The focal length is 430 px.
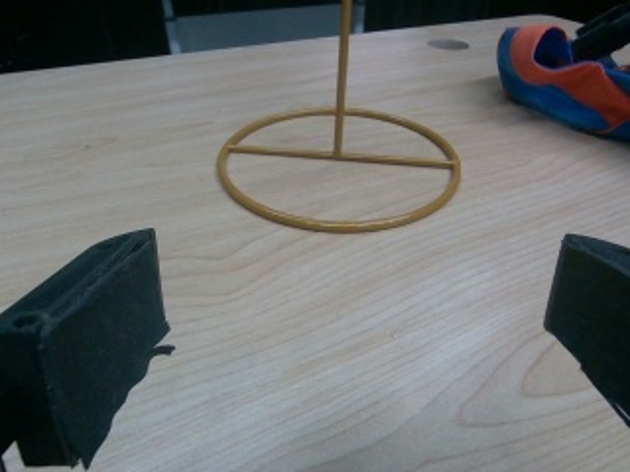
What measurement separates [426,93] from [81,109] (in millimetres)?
302

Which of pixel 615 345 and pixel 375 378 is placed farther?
pixel 375 378

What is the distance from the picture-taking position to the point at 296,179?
0.271 metres

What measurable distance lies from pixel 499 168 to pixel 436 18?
247.1cm

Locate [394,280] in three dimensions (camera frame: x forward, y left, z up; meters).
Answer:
(0.202, -0.038, -0.021)

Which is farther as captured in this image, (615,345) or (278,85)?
(278,85)

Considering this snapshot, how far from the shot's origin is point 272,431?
145 millimetres

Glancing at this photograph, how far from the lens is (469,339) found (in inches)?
6.91

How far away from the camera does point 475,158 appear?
29.7 cm

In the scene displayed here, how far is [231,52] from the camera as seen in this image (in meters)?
0.490

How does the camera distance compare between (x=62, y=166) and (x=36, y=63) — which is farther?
(x=36, y=63)

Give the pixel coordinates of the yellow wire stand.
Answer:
(341, 166)

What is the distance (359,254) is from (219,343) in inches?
3.26

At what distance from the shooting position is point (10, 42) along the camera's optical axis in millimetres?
1562

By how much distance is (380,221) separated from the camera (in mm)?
233

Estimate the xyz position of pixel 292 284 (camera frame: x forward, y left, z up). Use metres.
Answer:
(0.200, 0.011, -0.023)

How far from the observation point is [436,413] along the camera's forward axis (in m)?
0.150

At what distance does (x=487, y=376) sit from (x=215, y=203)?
0.170m
